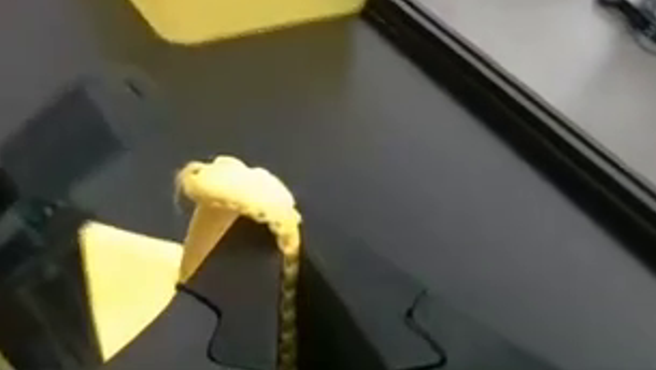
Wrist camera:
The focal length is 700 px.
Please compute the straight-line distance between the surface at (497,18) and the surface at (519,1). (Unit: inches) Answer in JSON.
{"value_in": 7.2}
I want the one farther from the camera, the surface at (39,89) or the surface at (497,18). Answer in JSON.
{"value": "surface at (497,18)"}
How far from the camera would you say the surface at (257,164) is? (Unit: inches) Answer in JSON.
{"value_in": 14.9}
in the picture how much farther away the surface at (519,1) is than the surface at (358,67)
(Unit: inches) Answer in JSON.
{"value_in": 79.8}
